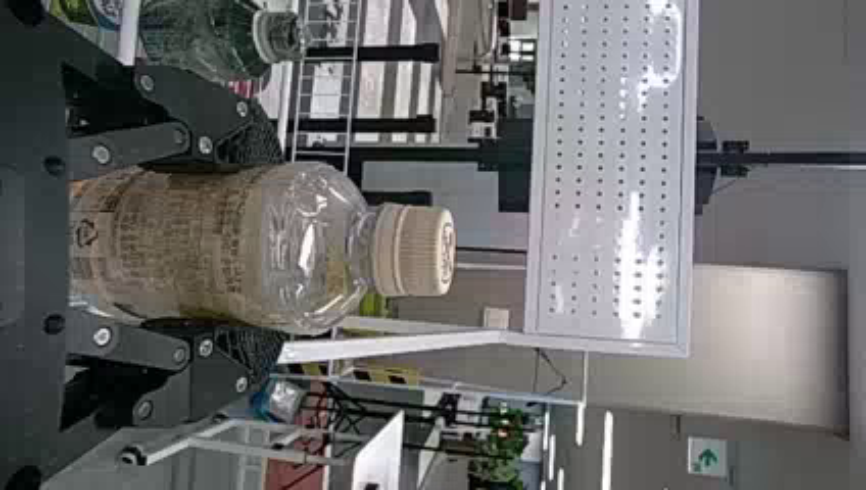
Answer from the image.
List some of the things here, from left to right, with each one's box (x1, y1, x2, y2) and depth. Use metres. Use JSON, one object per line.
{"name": "white perforated metal panel", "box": [525, 0, 696, 355], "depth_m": 0.532}
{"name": "green exit sign", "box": [688, 437, 729, 478], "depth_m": 2.716}

